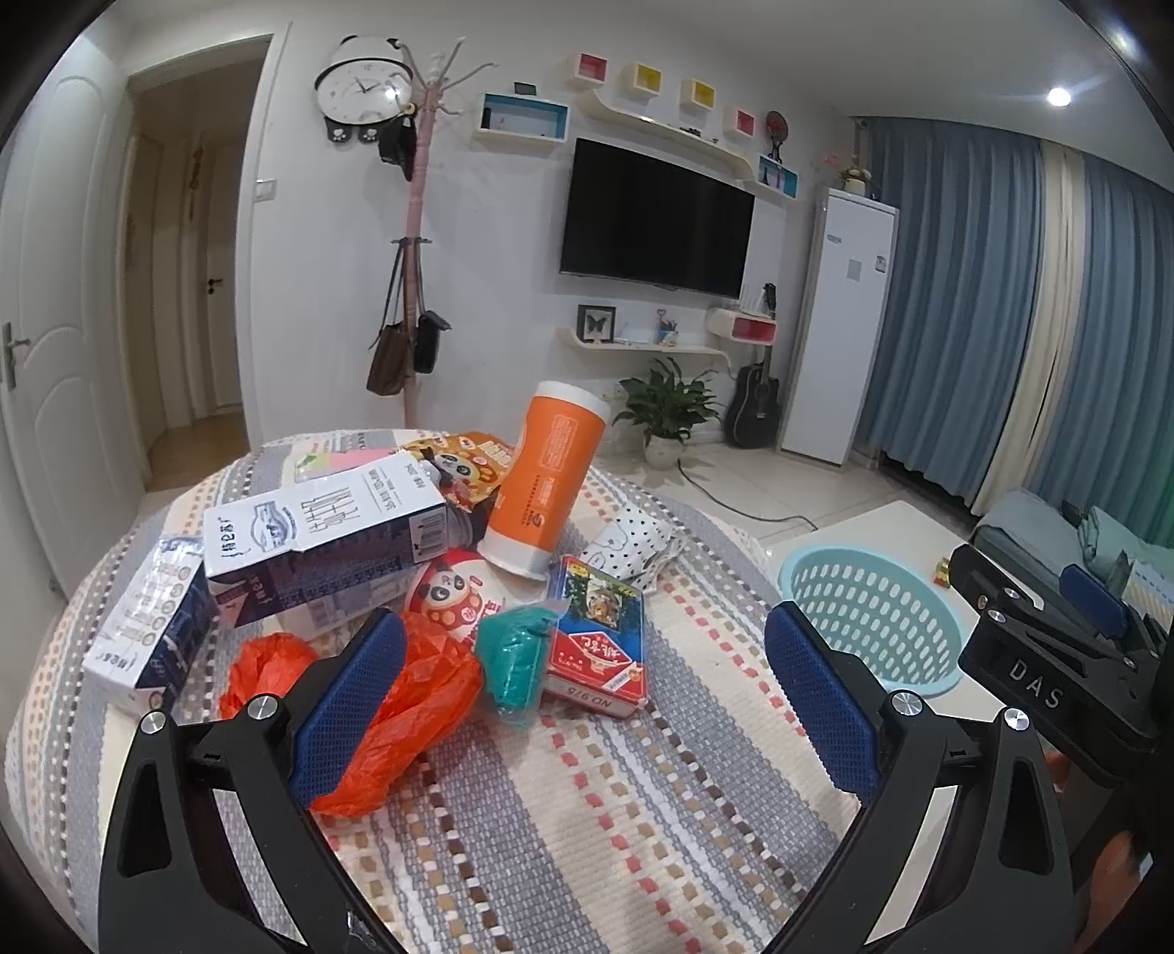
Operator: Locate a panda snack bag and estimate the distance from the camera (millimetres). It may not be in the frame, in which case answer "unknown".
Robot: (470, 470), 331 millimetres
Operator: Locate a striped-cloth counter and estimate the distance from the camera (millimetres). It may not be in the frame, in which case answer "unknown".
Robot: (588, 845), 153 millimetres
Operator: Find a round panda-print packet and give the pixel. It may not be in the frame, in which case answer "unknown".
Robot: (456, 595)
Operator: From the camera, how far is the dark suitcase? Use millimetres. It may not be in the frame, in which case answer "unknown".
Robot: unknown
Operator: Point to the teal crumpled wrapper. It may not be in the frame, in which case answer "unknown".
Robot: (514, 654)
